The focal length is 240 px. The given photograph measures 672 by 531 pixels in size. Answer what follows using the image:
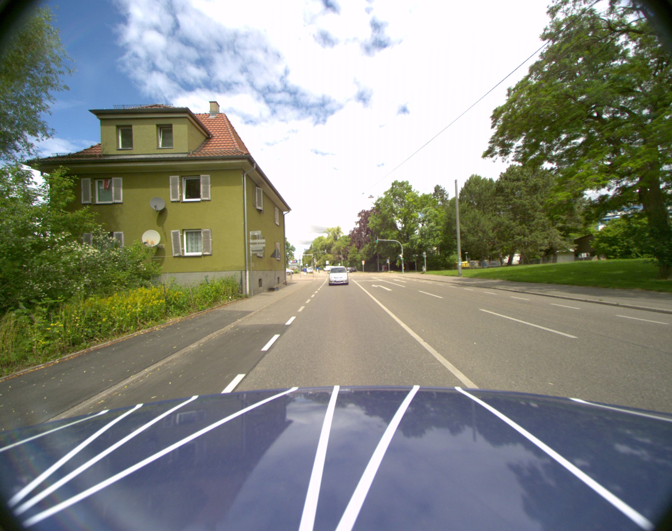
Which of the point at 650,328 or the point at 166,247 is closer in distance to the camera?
the point at 650,328

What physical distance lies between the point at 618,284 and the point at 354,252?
170 feet

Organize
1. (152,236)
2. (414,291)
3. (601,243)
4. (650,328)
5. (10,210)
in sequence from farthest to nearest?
(601,243)
(414,291)
(152,236)
(650,328)
(10,210)

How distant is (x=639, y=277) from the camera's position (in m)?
13.1

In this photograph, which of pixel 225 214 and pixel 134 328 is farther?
pixel 225 214

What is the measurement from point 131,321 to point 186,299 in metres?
2.55

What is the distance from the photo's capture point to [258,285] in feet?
45.5

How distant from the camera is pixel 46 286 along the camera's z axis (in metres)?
4.86

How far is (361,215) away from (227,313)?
7398 cm

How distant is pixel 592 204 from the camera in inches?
608

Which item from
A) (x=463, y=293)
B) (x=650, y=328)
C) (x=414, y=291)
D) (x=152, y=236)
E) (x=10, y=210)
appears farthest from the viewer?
(x=414, y=291)

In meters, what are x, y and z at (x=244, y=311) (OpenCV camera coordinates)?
(-3.60, 1.67, 9.21)

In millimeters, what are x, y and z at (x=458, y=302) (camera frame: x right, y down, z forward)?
(5115, 1445, 9944)

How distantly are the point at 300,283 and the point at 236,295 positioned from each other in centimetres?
1279

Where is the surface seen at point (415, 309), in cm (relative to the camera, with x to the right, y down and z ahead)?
(287, 151, 866)

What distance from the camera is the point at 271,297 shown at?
13.0 meters

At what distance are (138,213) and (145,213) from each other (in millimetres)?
358

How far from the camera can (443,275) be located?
27871 mm

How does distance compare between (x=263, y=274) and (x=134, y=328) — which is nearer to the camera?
(x=134, y=328)

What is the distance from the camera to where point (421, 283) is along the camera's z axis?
20.0 m

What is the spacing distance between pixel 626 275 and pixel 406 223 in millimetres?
33544

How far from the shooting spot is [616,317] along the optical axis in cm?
693

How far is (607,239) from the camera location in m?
24.6
